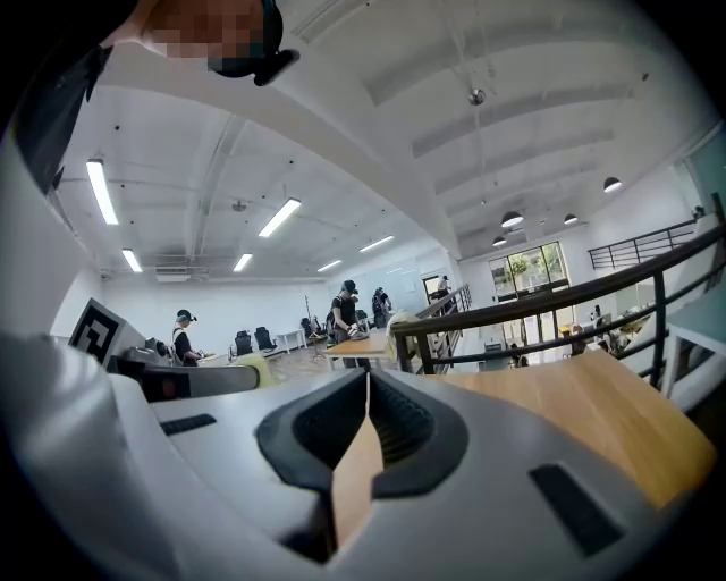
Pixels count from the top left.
Give the depth of the point at (345, 161) relative to the camera. Use m. Just the number. 1.04
how far away is the point at (495, 194) from the point at (245, 254)
Use m. Just the number. 6.63
Could you estimate how much farther the point at (349, 247) is from the camera than the point at (245, 254) in m? Just the number. 2.79
When you look at this picture and think about how far things are from the camera, which would you say is nearer, the point at (332, 280) or the point at (495, 194)? point at (495, 194)
How far from the camera would you say the point at (503, 308) is in m? Just the number. 0.65
Between the point at (503, 308) and the point at (332, 280), how far is it in m? Just the number. 6.14
The point at (390, 242) is how far from the camera in m? Just the number. 5.57
